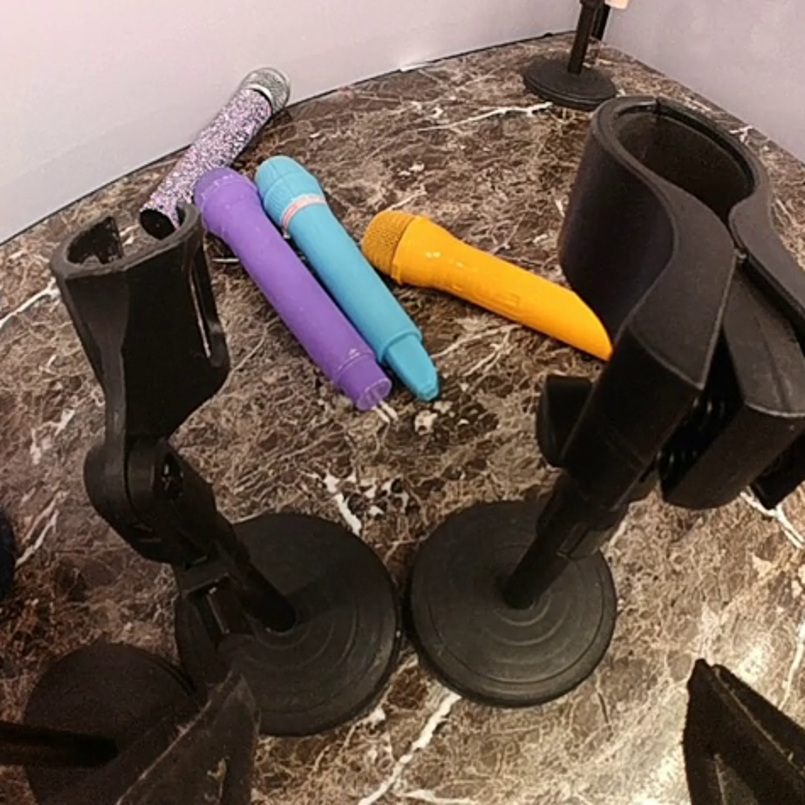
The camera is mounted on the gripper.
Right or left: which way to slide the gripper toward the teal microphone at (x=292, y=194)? Left.
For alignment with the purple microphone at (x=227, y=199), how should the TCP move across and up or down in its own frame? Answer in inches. 6.6 in to the left, then 2.6 in up.
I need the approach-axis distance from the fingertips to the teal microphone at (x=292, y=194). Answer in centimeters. Approx. 34.9 cm.
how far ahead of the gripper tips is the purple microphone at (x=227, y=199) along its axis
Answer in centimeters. Approx. 33.7 cm.
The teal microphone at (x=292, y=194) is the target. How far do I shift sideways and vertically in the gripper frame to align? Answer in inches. 4.8 in to the left, then 2.6 in up.
